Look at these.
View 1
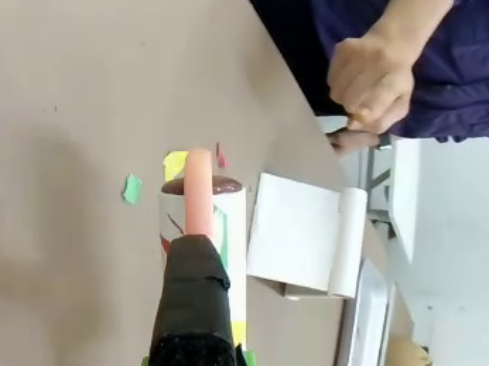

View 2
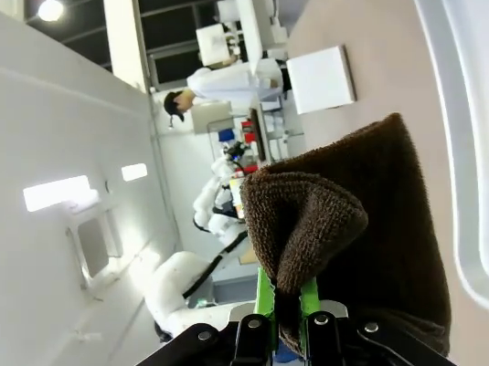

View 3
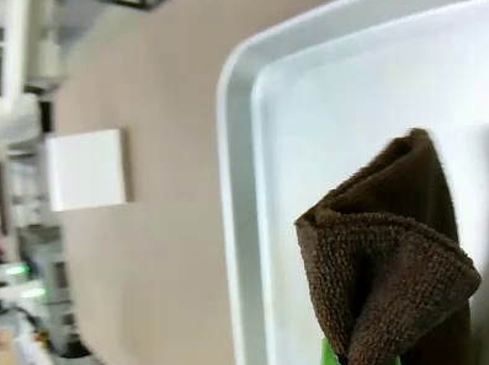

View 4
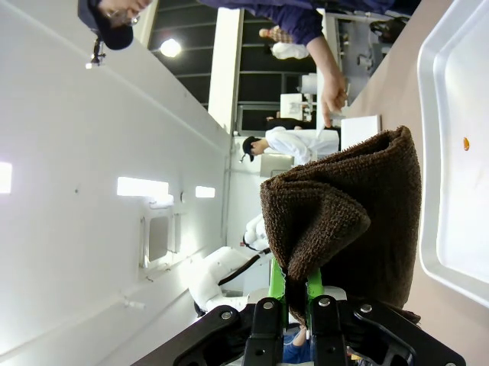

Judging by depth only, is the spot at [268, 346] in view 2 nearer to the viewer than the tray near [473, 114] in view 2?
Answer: yep
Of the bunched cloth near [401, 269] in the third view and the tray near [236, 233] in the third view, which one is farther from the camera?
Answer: the tray
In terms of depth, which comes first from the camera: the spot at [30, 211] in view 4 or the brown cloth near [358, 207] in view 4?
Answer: the brown cloth near [358, 207] in view 4
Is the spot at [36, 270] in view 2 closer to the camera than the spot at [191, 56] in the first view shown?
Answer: nope
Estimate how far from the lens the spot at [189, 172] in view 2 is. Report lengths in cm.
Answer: 570.6 centimeters
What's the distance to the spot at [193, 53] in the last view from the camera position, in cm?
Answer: 563.5 centimeters
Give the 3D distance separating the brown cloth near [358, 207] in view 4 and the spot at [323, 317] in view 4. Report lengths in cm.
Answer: 4.9 centimeters
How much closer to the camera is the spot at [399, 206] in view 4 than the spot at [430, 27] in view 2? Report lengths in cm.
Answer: 14.4 centimeters
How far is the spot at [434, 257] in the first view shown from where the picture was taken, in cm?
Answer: 416.8 centimeters
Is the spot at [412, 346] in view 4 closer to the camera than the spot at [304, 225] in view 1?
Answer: yep
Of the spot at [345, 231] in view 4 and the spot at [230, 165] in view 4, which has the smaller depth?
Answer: the spot at [345, 231] in view 4
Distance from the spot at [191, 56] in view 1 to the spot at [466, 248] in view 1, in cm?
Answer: 417.9 centimeters
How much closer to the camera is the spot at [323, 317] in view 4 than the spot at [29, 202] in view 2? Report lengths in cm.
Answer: 200.9 centimeters
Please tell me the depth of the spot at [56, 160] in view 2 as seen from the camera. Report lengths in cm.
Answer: 257.6 centimeters
